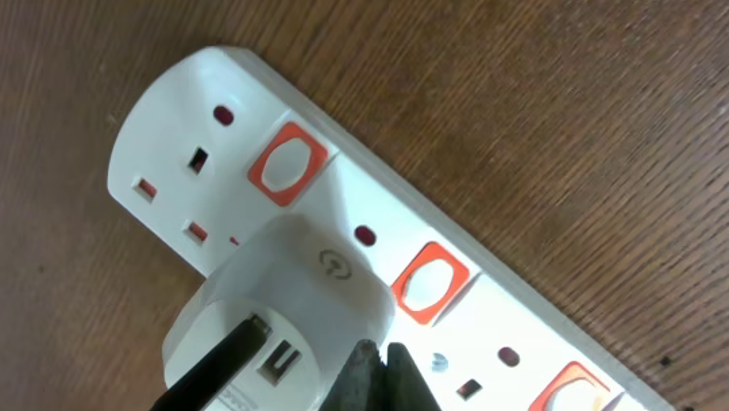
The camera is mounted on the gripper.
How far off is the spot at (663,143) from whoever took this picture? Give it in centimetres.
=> 11.9
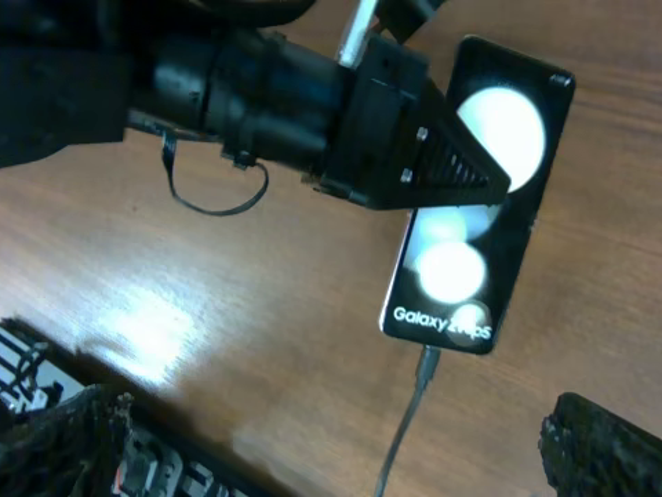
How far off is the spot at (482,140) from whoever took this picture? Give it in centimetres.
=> 25.1
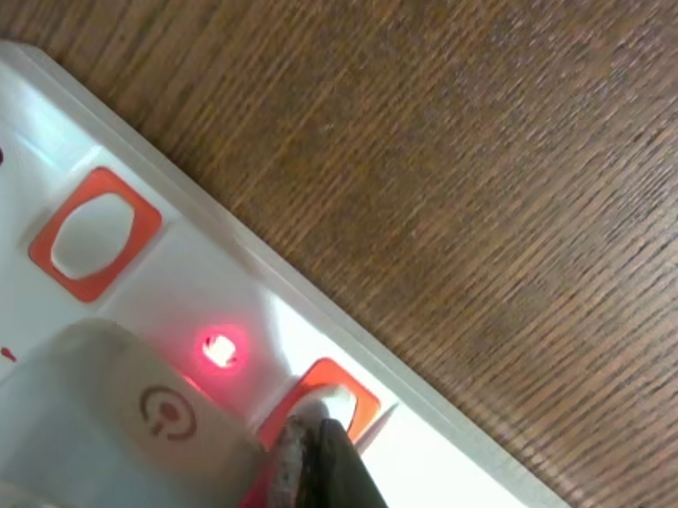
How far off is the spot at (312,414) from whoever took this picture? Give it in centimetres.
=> 9.5
